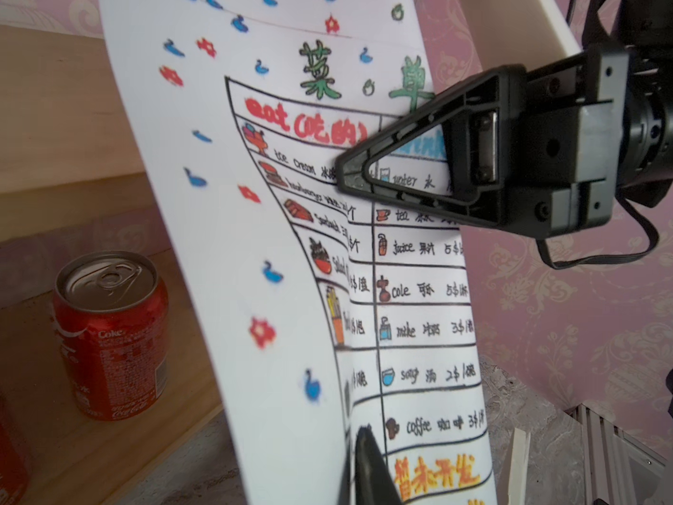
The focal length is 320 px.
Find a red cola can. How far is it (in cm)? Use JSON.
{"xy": [109, 290], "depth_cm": 19.9}
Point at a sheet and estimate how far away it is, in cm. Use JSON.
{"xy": [262, 73], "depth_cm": 13.7}
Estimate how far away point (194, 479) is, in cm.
41.8
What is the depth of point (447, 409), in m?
0.163
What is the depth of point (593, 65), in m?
0.116
